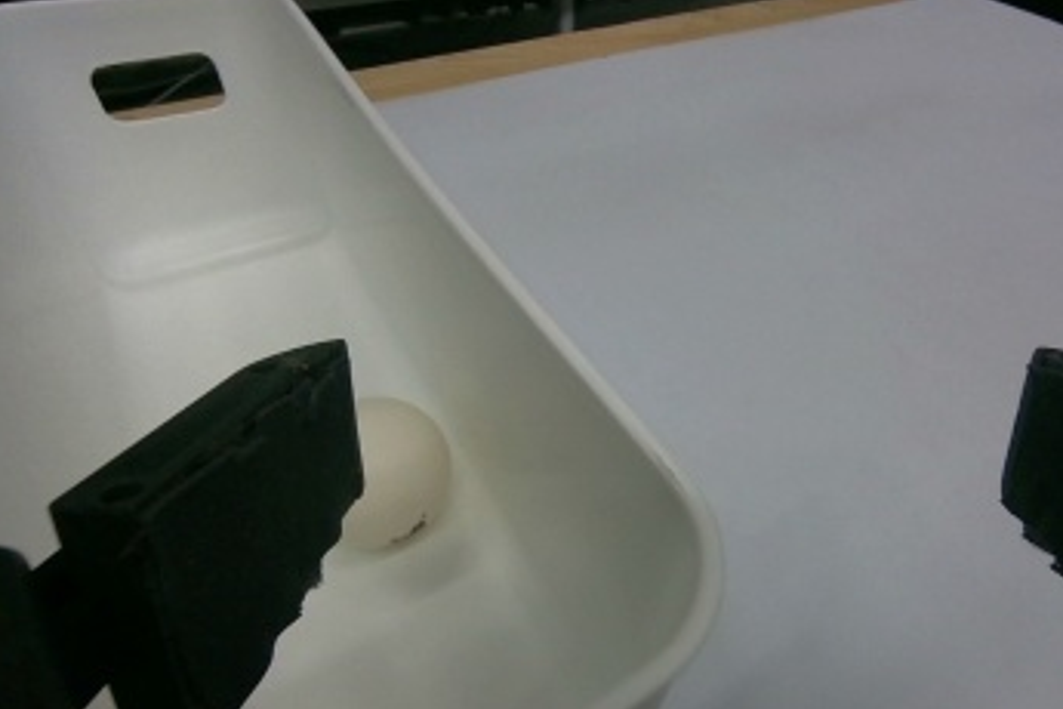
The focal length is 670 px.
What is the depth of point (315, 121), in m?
0.255
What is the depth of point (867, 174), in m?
0.366
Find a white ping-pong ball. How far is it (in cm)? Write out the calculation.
Pixel: (405, 445)
Endpoints: (391, 544), (408, 404)
Span in pixels = √((408 − 391)² + (544 − 404)²) = 141 px
Real span ≈ 3.8 cm
Depth = focal length × real span ÷ span in pixels = 670 × 3.8 ÷ 141 = 18.1 cm
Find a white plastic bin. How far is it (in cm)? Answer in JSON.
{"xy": [204, 238], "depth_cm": 27.6}
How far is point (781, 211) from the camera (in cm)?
33.3
